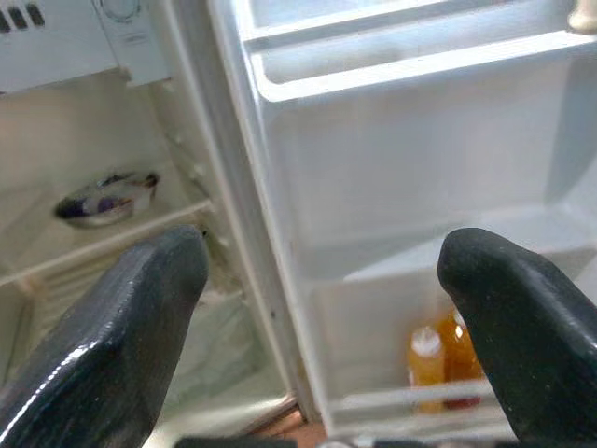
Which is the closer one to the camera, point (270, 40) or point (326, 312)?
point (270, 40)

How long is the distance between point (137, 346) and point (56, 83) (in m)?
0.48

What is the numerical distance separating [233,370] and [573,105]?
701 millimetres

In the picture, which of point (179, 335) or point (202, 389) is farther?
point (202, 389)

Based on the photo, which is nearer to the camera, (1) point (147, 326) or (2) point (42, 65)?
(1) point (147, 326)

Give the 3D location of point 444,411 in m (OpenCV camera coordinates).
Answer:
(0.221, 0.287, 0.576)

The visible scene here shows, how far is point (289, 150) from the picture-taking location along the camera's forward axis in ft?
1.33

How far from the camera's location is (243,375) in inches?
30.47

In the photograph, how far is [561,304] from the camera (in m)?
0.06

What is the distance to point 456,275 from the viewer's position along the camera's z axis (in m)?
0.09

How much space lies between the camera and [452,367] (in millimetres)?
559

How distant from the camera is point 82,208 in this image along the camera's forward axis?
56.8cm

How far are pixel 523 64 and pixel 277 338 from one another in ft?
1.62

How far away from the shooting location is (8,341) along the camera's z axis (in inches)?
24.59

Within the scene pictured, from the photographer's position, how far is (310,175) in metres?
0.43

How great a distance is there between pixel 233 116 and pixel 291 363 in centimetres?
41.4

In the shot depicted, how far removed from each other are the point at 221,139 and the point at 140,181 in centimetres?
25.3

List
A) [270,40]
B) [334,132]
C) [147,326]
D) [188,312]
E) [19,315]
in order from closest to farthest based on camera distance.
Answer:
1. [147,326]
2. [188,312]
3. [270,40]
4. [334,132]
5. [19,315]

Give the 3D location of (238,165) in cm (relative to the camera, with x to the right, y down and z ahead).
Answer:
(-7.1, -6.7, 42.0)

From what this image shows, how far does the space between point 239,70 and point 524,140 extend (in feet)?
1.04

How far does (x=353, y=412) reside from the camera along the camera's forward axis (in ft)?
1.84

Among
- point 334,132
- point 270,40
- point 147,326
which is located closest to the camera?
point 147,326

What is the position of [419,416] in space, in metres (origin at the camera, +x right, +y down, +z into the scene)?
(0.182, 0.296, 0.577)
